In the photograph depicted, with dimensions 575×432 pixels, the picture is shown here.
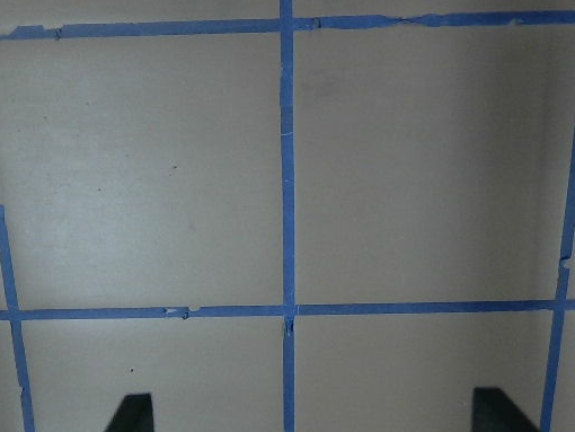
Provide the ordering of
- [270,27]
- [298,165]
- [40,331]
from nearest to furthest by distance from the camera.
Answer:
[270,27], [298,165], [40,331]

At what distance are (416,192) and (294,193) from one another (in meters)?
0.102

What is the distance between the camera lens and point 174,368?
0.477m

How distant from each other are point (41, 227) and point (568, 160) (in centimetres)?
44.5

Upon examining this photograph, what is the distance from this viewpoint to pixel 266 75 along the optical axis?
416 millimetres

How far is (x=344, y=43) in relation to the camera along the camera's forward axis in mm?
411

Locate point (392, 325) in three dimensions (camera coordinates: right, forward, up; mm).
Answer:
(94, 471, -97)

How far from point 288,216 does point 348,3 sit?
174mm

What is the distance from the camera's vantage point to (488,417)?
13.6 centimetres

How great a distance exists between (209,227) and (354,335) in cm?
16.2

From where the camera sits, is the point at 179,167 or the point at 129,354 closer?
the point at 179,167

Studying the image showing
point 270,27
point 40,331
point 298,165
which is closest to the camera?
point 270,27

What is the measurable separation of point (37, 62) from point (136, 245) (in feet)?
0.547

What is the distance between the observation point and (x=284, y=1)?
40.3 centimetres

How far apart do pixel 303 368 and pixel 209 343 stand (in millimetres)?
89

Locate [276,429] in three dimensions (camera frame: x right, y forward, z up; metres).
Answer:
(-0.010, 0.495, -0.201)

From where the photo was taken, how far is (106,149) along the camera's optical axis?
1.402 feet

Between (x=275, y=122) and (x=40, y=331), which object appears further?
(x=40, y=331)

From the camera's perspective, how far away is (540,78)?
1.383ft

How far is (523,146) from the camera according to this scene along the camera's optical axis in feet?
1.425

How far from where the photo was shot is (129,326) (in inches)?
18.35

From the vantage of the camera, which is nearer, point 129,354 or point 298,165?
point 298,165

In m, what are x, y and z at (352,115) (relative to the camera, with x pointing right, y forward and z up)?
(0.052, 0.425, 0.081)
